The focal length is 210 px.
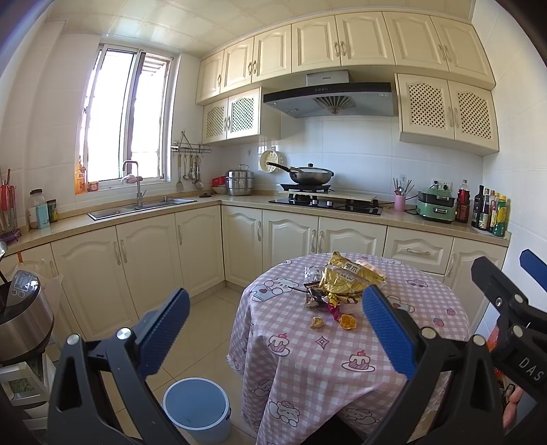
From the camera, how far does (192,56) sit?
156.4 centimetres

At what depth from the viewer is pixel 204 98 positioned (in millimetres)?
1728

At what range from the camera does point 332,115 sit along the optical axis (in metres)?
1.562

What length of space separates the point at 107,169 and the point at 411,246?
225.2cm

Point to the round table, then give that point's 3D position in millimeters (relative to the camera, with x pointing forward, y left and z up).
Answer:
(342, 359), at (283, -109, -214)

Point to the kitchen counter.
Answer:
(219, 200)

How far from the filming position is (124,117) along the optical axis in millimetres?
1284

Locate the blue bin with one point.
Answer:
(197, 407)

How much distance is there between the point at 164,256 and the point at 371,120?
6.036 feet

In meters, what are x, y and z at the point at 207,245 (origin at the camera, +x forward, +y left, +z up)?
(1.562, 0.528, -0.128)

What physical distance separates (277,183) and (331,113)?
32.93 inches

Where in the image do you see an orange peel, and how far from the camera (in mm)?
(348,322), 367 mm

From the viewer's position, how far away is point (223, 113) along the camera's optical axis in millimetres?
1784

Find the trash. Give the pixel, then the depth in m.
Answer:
[345,281], 0.379 m

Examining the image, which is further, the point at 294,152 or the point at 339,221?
the point at 294,152

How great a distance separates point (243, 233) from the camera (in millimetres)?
1572

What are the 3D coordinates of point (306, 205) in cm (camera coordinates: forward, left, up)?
(132.8, -19.9, 14.4)

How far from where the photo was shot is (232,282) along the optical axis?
1.747 m

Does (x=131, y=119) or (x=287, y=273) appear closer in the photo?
(x=287, y=273)

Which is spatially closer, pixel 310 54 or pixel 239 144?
pixel 310 54

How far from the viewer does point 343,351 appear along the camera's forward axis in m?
0.301

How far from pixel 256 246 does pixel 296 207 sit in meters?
0.445

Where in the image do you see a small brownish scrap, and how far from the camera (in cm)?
[317, 322], 37.0 cm
